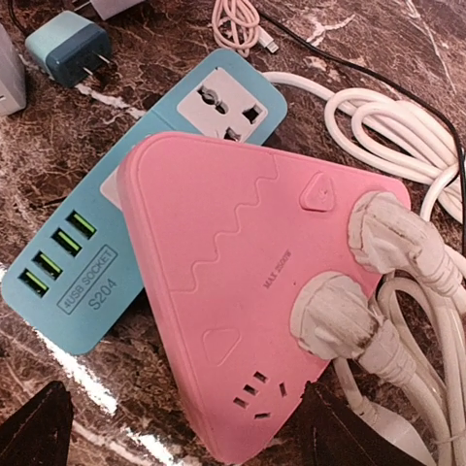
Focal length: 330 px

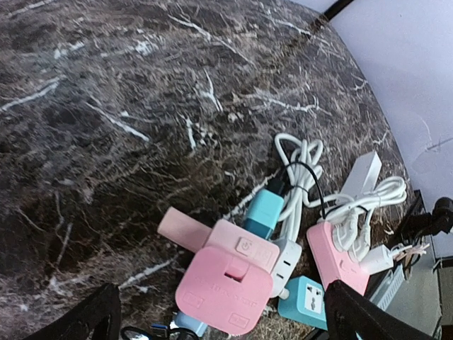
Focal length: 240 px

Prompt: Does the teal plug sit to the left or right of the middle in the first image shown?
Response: Left

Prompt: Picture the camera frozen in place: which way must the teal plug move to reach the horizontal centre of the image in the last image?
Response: Left

